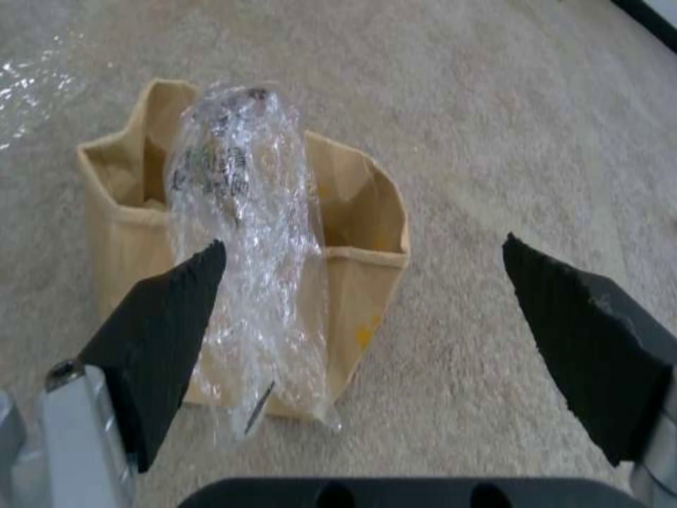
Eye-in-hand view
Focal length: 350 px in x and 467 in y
Query: Please identify which of the point at column 628, row 247 and the point at column 50, row 173 is nearest the camera.
Result: The point at column 50, row 173
Query: How much more distant than the point at column 519, row 142 is the point at column 568, row 29 in cm?
Result: 39.1 centimeters
Query: Who's closer to the camera, the point at column 586, row 88 or the point at column 351, row 335?
Result: The point at column 351, row 335
Query: What's the depth to the point at column 491, row 237 in cm?
Result: 34.6 centimeters
Query: Based on this photo, what's the distance between the point at column 519, row 142 and the point at column 586, row 88 in cm?
Result: 37.4 centimeters
Query: Taking depth into account, what's the distance between the point at column 628, row 247 and the point at column 50, row 173 in cm?
Result: 62.1 centimeters
